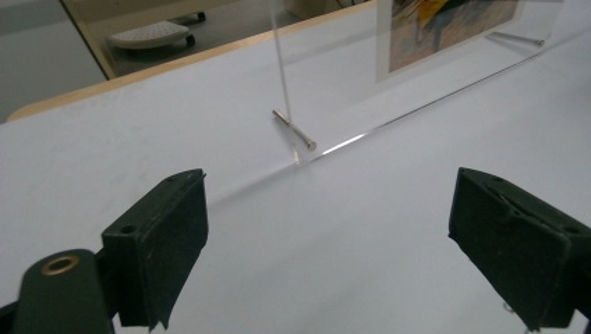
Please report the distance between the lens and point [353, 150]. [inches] 10.3 inches
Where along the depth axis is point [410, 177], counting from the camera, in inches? 9.4 inches
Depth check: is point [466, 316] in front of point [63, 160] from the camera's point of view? yes
